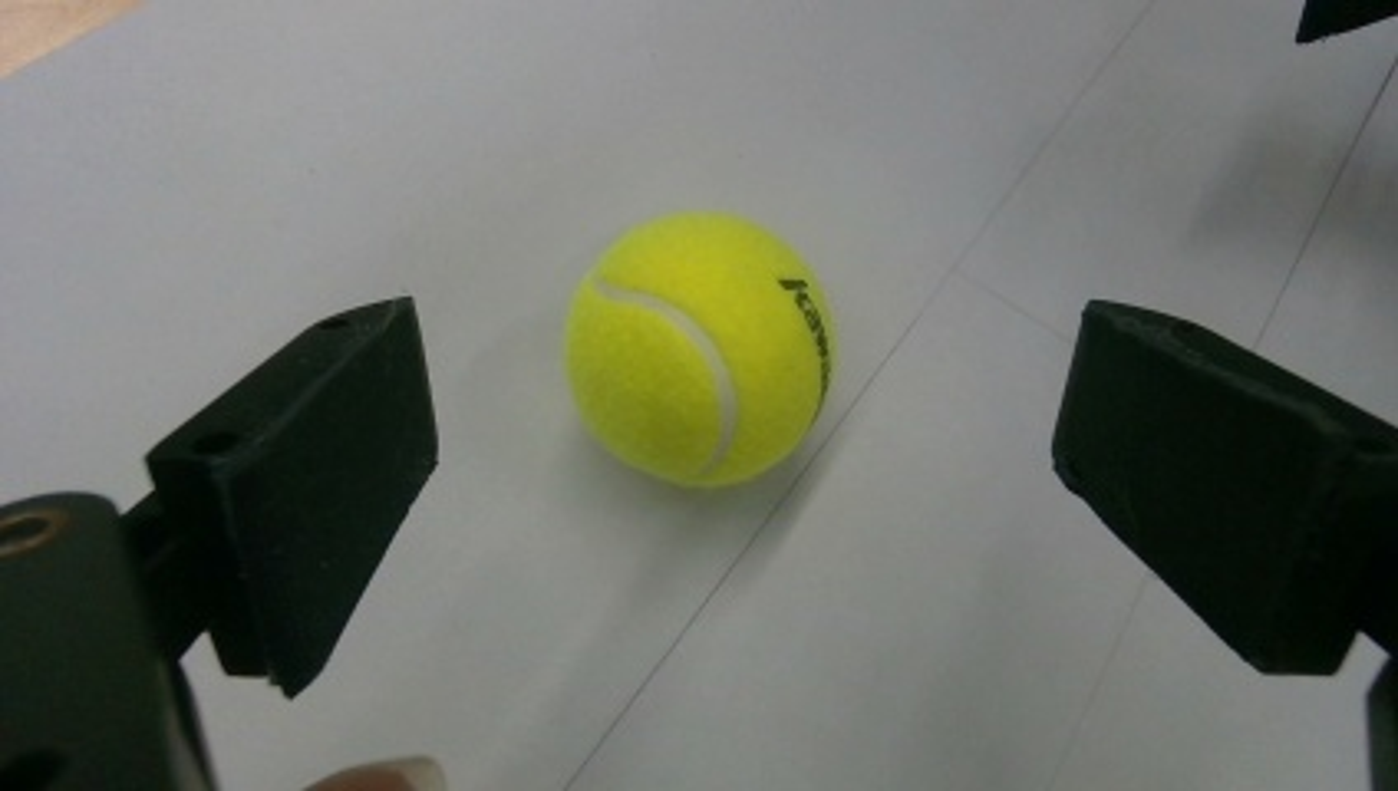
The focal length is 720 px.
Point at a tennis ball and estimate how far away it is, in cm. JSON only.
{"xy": [700, 331], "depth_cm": 14.6}
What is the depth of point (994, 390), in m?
0.218
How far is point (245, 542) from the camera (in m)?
0.063
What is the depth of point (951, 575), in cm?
19.1
